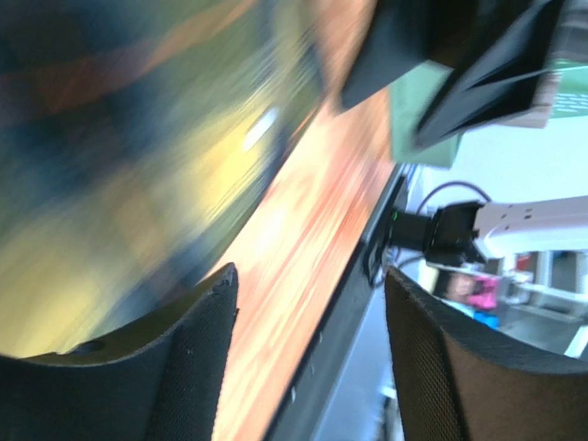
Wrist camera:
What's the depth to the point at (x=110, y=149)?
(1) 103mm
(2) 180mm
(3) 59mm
2

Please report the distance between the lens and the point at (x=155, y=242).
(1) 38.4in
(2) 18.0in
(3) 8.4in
3

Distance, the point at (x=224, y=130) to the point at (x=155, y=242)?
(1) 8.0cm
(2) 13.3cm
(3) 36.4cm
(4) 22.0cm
1

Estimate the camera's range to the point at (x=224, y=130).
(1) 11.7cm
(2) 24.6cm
2

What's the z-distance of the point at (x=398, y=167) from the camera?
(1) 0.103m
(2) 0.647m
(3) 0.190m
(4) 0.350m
2

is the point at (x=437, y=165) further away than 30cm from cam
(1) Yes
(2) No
1

